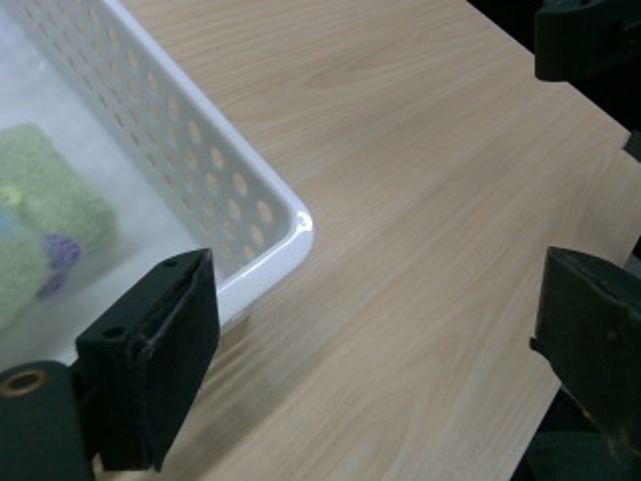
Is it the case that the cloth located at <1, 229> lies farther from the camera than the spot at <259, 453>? No
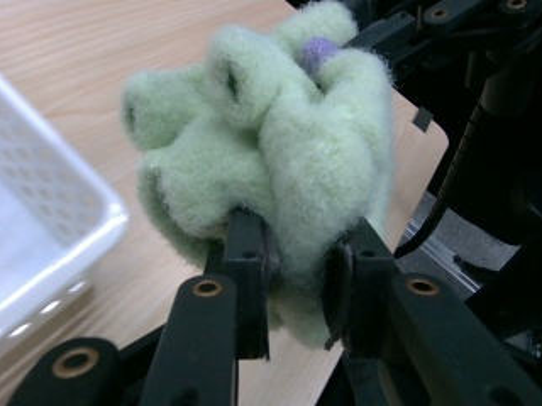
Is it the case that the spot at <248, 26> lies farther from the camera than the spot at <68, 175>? Yes
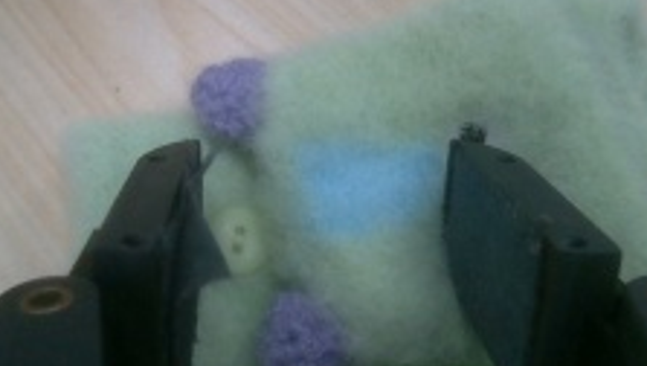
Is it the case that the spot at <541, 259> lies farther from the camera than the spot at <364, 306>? No
